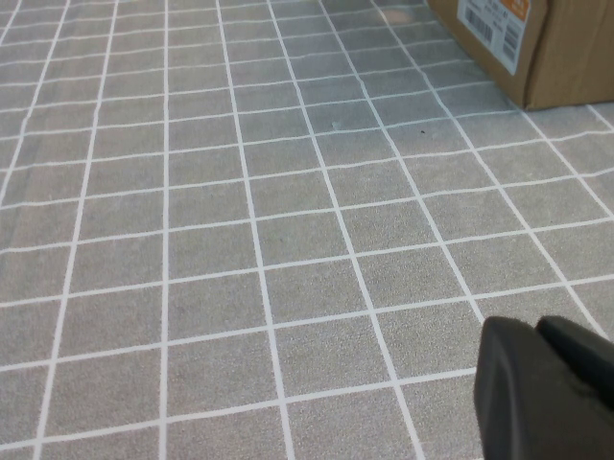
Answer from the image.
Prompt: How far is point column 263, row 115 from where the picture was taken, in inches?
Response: ~16.1 in

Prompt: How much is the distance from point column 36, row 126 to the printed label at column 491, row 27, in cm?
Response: ~32.7 cm

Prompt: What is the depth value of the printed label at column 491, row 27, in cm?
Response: ~41.8 cm

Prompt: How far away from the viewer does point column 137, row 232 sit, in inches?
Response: ~12.7 in

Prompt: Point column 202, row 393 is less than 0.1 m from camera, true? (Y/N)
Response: N

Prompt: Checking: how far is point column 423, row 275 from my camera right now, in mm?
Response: ~292 mm

